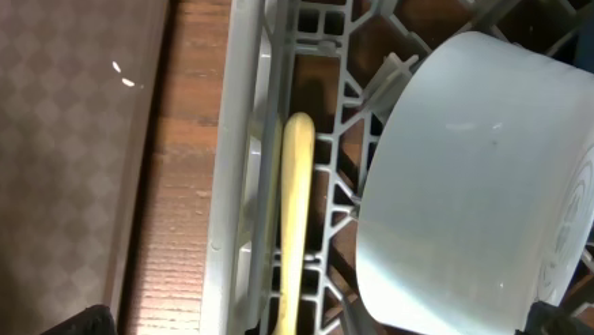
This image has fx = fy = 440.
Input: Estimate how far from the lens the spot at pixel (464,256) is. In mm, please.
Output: 122 millimetres
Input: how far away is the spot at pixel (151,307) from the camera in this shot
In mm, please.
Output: 244 millimetres
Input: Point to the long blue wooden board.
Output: I don't see any long blue wooden board in this image.
